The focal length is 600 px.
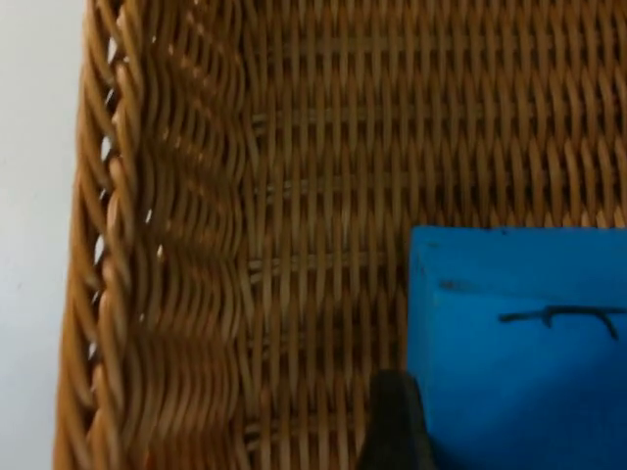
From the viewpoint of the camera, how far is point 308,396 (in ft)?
0.578

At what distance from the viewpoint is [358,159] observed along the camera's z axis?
7.59 inches

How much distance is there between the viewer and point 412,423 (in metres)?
0.094

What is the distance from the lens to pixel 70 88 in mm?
212

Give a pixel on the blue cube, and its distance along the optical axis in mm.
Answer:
(514,344), 91 mm

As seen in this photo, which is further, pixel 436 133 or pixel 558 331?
pixel 436 133

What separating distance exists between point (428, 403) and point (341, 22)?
149 mm

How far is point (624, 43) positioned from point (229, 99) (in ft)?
0.433

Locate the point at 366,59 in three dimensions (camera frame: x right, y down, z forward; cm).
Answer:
(1.8, -6.5, 20.2)

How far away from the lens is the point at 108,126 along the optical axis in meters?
0.139

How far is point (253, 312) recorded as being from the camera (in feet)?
0.596

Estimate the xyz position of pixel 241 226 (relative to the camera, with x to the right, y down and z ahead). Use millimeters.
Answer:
(-22, -8, 187)

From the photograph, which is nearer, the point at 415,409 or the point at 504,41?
the point at 415,409

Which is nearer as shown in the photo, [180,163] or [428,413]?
[428,413]

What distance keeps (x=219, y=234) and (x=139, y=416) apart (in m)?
0.064

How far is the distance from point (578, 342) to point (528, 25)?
15.2cm

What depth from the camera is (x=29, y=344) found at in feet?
0.625

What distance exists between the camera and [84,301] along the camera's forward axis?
12.8cm
